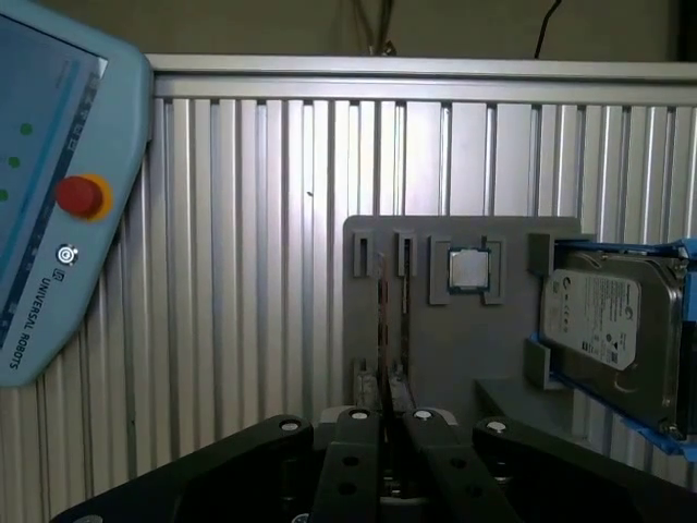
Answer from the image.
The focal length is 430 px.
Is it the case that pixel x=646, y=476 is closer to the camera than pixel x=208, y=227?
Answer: Yep
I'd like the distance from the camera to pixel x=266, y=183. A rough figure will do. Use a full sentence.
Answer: The z-distance from the camera to pixel x=266, y=183 is 37 cm.
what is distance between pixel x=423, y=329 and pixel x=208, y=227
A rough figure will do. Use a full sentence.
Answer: Pixel x=423, y=329 and pixel x=208, y=227 are 21 cm apart.
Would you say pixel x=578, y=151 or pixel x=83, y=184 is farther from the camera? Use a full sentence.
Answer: Of the pair pixel x=578, y=151 and pixel x=83, y=184, the one farther out is pixel x=578, y=151.
